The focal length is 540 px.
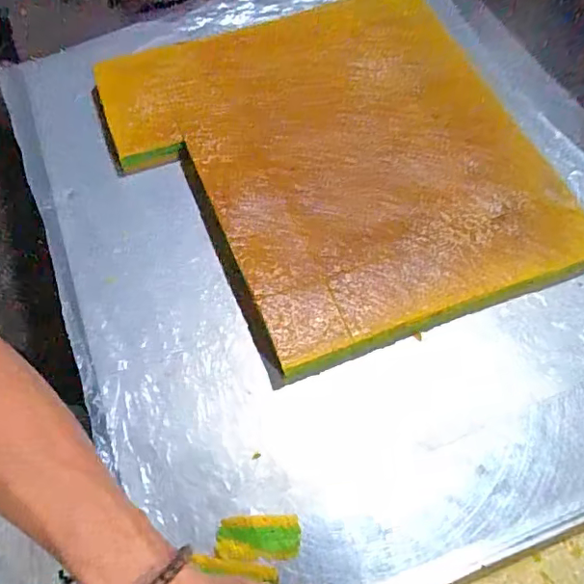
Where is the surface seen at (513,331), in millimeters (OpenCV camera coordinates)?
(226, 41, 563)

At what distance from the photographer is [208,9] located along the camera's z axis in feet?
2.361

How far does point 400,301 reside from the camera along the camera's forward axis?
1.719 ft

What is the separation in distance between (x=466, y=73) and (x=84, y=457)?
0.640 metres

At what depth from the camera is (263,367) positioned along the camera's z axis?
517 mm

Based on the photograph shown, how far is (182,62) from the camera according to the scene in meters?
0.646

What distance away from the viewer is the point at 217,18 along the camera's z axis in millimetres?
723

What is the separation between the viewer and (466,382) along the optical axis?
54.0 cm

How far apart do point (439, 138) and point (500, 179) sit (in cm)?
8.3

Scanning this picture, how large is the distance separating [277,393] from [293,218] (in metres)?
0.181

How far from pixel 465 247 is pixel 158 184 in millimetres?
341

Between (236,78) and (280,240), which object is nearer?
(280,240)

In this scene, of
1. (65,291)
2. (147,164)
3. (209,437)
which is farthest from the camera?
(147,164)

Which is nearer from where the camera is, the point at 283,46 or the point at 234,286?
the point at 234,286

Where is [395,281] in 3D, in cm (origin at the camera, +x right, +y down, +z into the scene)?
(10.1, -1.0, 53.2)

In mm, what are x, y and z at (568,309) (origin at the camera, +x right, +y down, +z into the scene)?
(286, 19, 573)

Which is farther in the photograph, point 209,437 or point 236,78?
point 236,78

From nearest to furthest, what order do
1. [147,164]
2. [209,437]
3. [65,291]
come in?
1. [209,437]
2. [65,291]
3. [147,164]

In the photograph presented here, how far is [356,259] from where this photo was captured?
543 mm

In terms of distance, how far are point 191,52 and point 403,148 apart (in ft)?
0.917

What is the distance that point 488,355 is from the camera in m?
0.551

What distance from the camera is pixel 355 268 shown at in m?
0.536

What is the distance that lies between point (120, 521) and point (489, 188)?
50.1 centimetres
